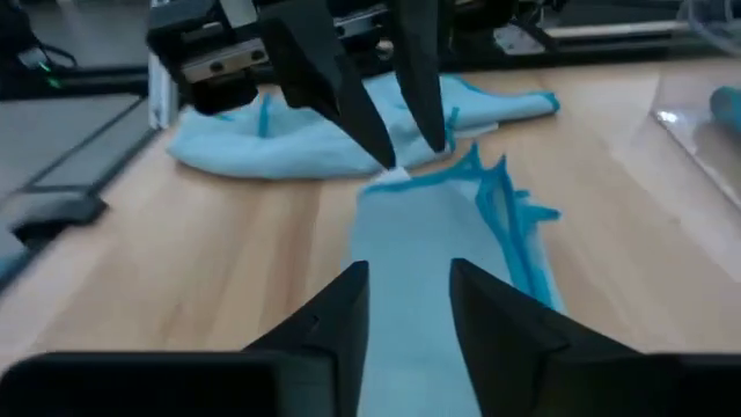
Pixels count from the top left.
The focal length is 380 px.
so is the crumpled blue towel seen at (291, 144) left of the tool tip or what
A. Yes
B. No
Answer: A
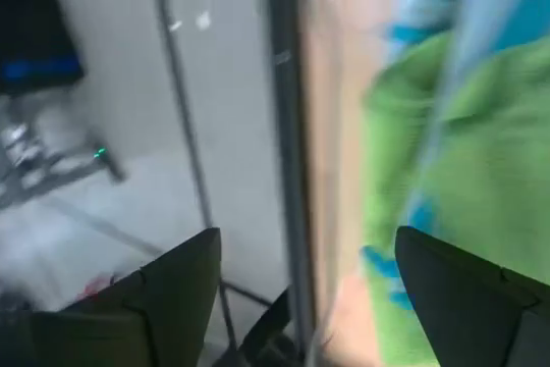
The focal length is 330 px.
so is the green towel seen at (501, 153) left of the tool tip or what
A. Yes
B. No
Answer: B
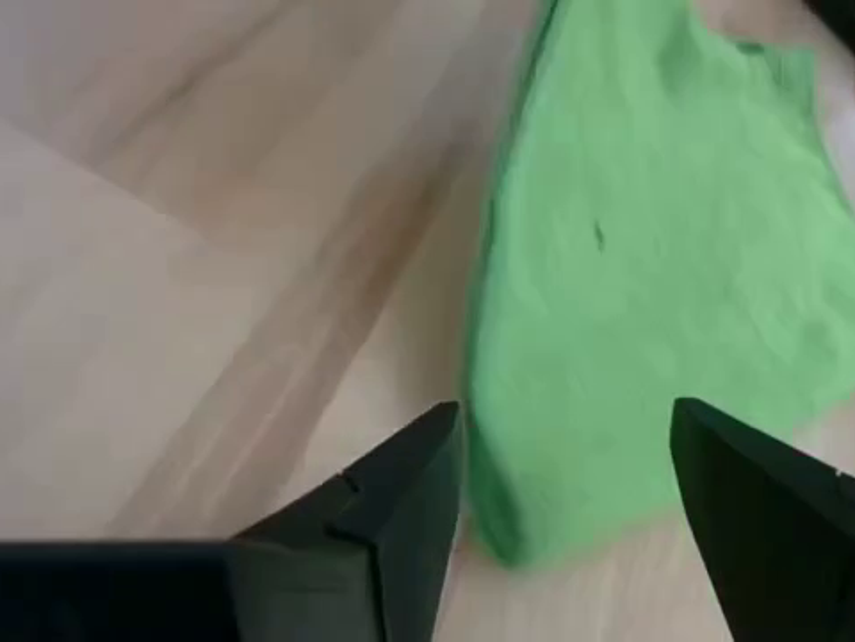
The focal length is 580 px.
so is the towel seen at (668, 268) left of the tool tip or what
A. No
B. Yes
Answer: A
